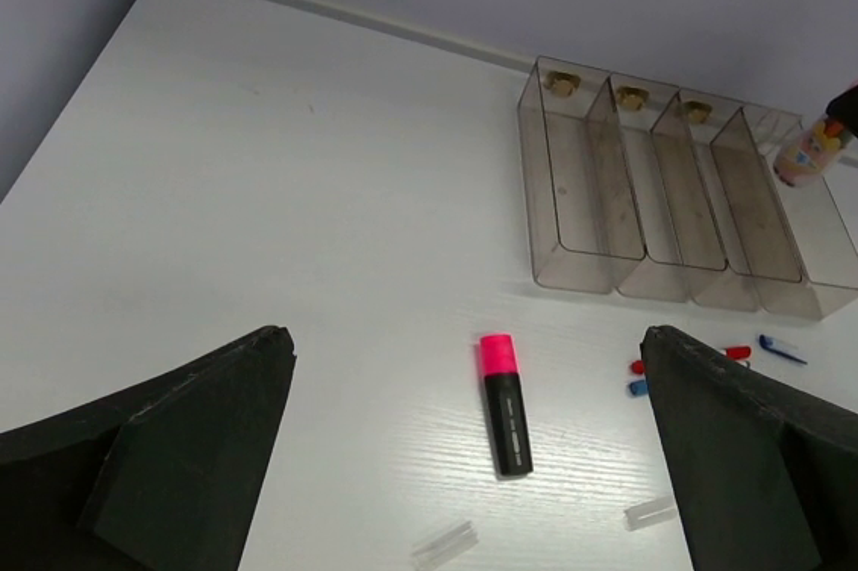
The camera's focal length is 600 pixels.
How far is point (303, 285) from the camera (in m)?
0.45
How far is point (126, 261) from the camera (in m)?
0.42
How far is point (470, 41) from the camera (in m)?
0.68
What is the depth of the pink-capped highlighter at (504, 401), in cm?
43.4
